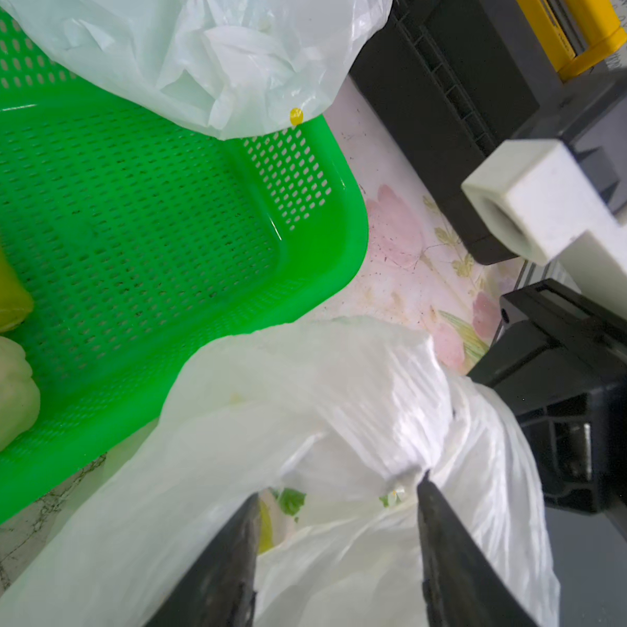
the green basket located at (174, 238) approach depth from the jaw tips:
23.3 centimeters
the green basket left-right relation to gripper:
Left
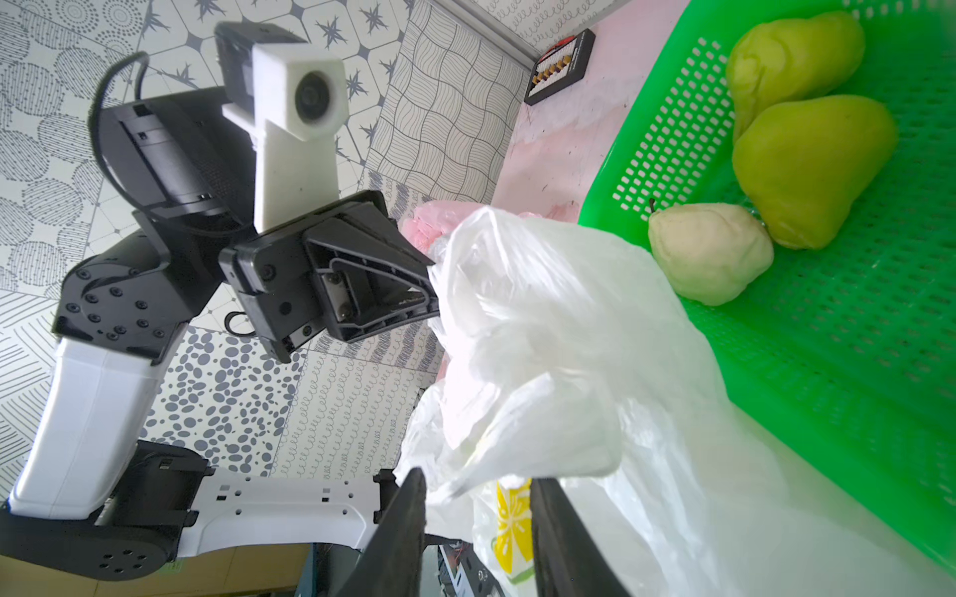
the green pear located at (814, 148) approach depth from the jaw tips:
15.1 centimeters
the green pear located at (814, 148) left-right relation to gripper:
Right
